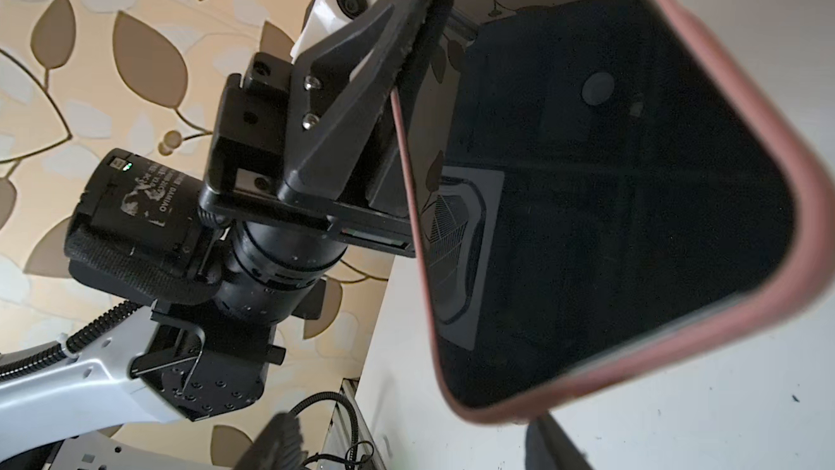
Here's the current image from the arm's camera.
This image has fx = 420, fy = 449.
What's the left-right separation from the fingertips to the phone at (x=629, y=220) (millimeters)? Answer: 33 mm to the right.
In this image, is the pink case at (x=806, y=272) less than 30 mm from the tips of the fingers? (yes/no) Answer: no
